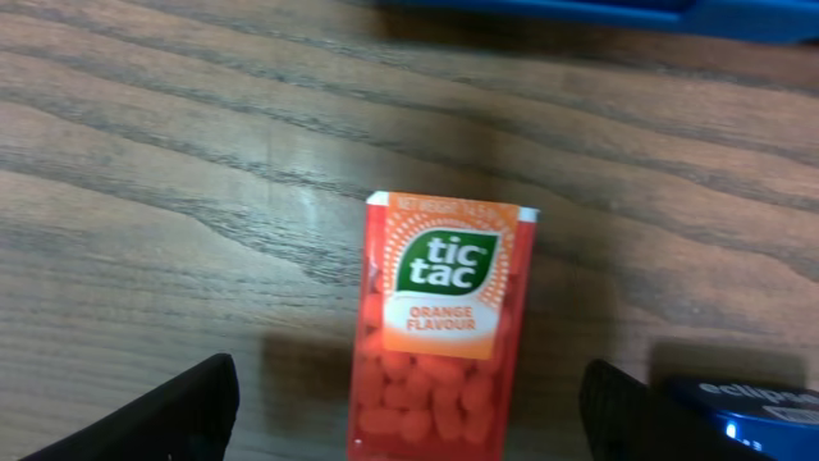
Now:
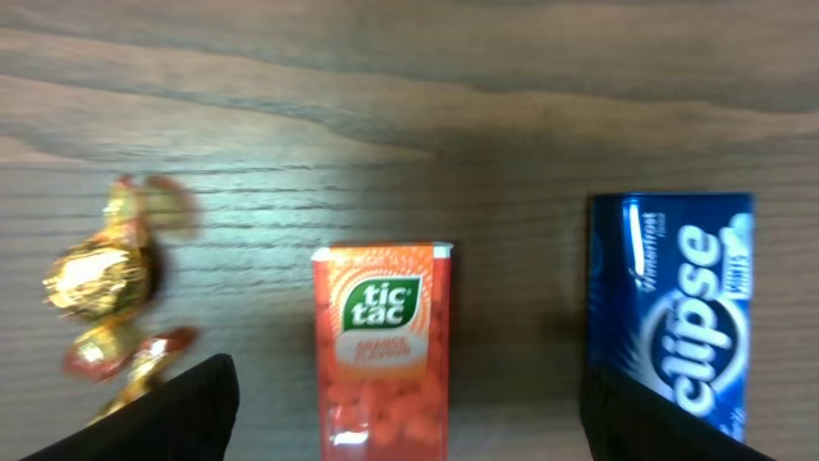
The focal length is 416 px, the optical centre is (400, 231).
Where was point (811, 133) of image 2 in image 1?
out of view
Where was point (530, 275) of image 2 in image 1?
out of view
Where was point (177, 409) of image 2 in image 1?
on the gripper
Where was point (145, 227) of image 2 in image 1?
out of view
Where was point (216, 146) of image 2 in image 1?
out of view
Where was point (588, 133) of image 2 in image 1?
out of view
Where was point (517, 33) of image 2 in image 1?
out of view
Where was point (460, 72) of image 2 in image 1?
out of view
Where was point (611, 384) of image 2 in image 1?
on the gripper
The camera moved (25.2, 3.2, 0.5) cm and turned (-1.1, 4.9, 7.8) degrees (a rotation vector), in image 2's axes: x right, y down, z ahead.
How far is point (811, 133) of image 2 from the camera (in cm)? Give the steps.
Match in image 1: out of view, so can't triangulate
Depth by eye ≈ 13.5 cm
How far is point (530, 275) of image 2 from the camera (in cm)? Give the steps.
Match in image 1: out of view, so can't triangulate
Depth by eye ≈ 13.3 cm
